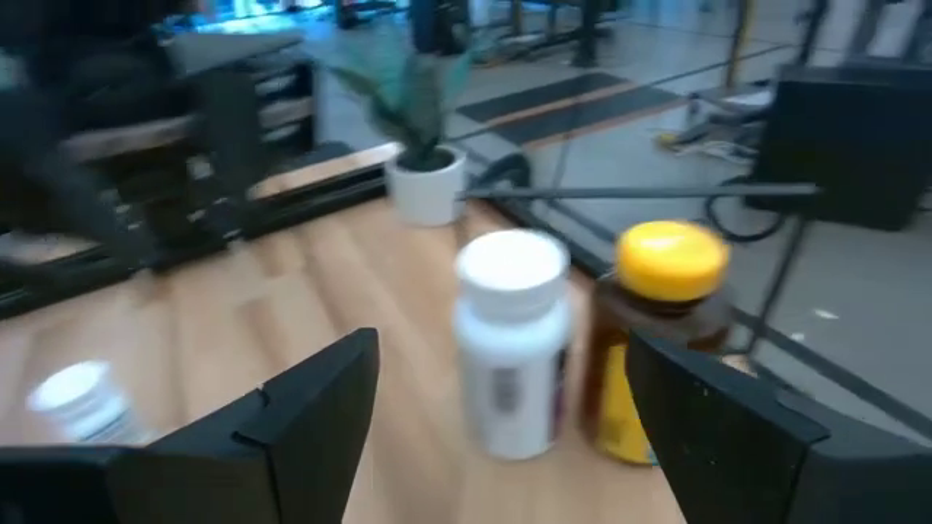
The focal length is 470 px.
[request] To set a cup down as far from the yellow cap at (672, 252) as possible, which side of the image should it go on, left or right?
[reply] left
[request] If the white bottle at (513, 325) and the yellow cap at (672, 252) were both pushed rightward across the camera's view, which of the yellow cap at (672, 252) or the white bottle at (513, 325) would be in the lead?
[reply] the yellow cap
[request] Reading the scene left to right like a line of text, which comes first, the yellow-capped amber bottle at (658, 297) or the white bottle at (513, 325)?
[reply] the white bottle
